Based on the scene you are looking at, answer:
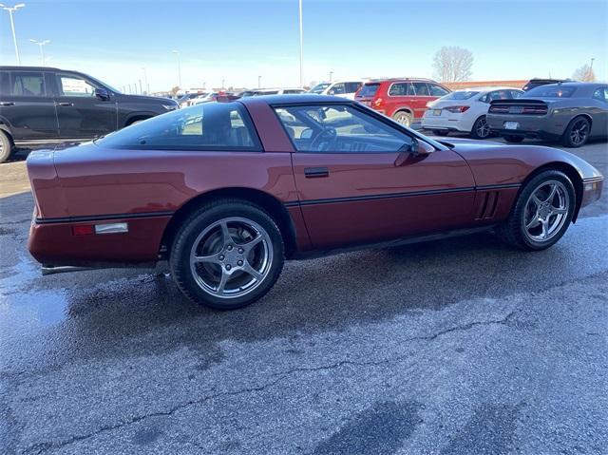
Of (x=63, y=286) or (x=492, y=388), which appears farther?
(x=63, y=286)

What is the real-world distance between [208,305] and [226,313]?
0.42ft

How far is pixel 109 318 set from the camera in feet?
9.25

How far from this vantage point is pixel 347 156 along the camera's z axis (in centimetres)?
307

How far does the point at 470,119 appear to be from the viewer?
10977 mm

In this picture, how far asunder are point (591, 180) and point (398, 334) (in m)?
2.55

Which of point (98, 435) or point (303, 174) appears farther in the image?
point (303, 174)

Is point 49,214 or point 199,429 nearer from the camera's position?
point 199,429

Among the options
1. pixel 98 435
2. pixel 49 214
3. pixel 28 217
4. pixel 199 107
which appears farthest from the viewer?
pixel 28 217

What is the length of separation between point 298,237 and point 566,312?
68.9 inches

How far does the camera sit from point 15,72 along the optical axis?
8.43 meters

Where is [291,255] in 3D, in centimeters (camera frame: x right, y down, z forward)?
(-9, 20, 313)

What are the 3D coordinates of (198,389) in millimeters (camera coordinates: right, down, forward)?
(-500, 767, 2152)

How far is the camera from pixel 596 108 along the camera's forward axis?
971cm

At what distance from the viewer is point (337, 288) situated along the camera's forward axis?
3.23m

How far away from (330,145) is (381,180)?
43 cm

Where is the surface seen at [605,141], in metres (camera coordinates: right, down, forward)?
(7.31, -2.10, 11.05)

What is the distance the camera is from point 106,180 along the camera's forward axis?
2549 millimetres

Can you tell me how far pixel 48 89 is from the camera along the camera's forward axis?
8.55 metres

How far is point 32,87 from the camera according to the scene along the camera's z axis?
8508 mm

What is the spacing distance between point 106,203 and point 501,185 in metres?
2.81

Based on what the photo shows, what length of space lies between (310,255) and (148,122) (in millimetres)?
1477

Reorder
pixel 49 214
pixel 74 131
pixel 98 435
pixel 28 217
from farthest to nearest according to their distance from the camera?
pixel 74 131, pixel 28 217, pixel 49 214, pixel 98 435
